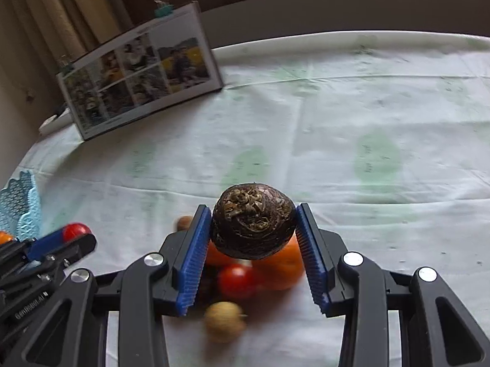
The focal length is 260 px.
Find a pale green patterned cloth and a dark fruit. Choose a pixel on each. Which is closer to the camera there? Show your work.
Pale green patterned cloth: pixel (441, 151), depth ≈ 18.8 cm
Dark fruit: pixel (252, 217), depth ≈ 10.8 cm
Depths: 10.8 < 18.8
Closer to the camera: dark fruit
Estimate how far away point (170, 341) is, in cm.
14.0
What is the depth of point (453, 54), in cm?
28.5
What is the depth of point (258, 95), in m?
0.33
